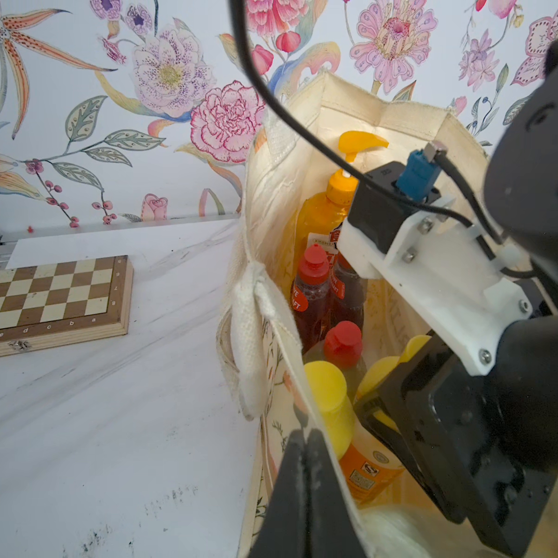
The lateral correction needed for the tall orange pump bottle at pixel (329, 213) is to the right.
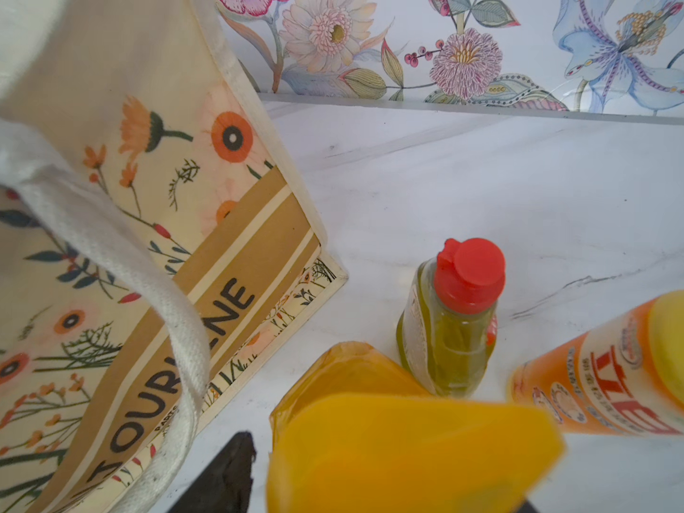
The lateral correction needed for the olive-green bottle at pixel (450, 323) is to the right.
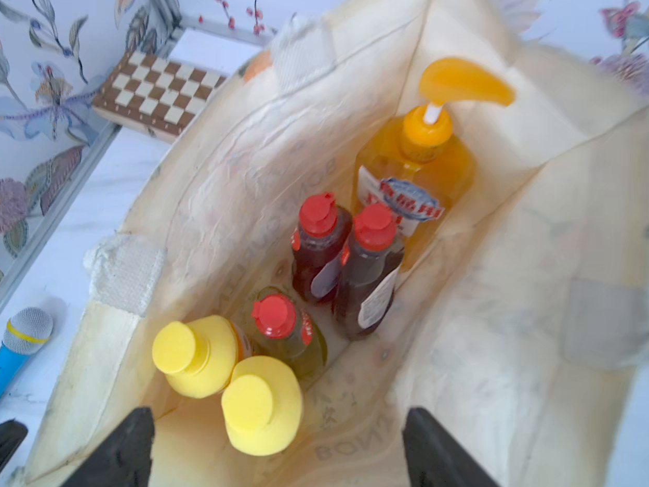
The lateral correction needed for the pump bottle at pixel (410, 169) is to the right.
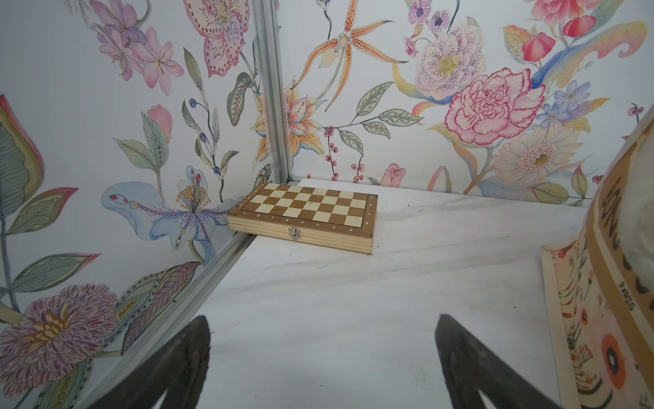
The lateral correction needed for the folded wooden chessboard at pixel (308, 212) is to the left.
